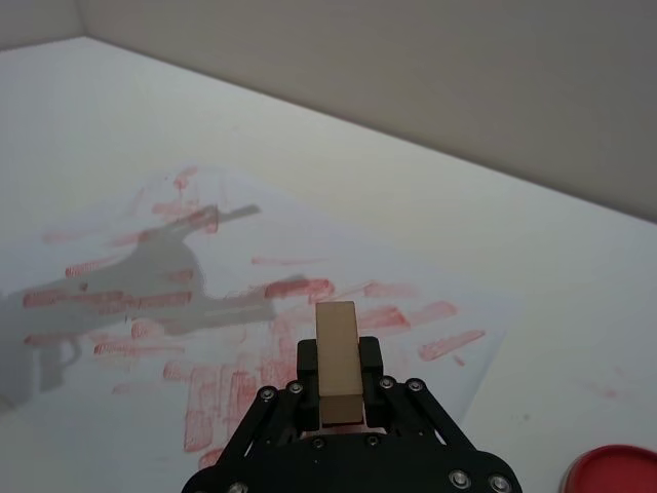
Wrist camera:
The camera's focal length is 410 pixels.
For pixel (229,160) and pixel (194,420), whose distance to the camera is larger?
pixel (229,160)
What depth would a depth sensor at the camera report for pixel (185,289)? Report lengths in centimeters.
approximately 24.7 centimetres
What depth would a depth sensor at the camera report for pixel (442,370)? Report lengths in centimeters.
approximately 21.4 centimetres
Based on this photo, what's the distance between pixel (454,378) and pixel (229,160)? Report lengths in centimeters.
approximately 26.8 centimetres
